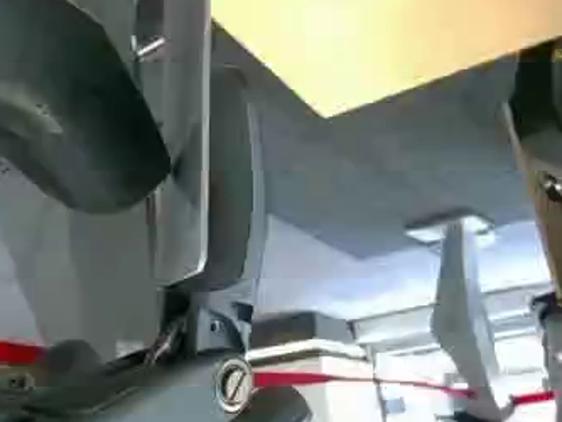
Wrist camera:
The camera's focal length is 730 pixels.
The camera is separated from the spot at pixel 44,294 by 104.5 centimetres.
Of the spot at pixel 552,309 and the spot at pixel 557,54, the shallower in depth is the spot at pixel 557,54.
The straight-line distance between the spot at pixel 552,309 and the spot at pixel 63,243 is 128.4 centimetres.
The estimated depth of the spot at pixel 75,319 from the camera is 100.9 centimetres.
The estimated depth of the spot at pixel 297,340 from the camera is 531.3 centimetres.
From where the picture was taken, the spot at pixel 63,243 is about 104.8 centimetres away.
The spot at pixel 75,319 and the spot at pixel 44,294 are 7.4 centimetres apart.
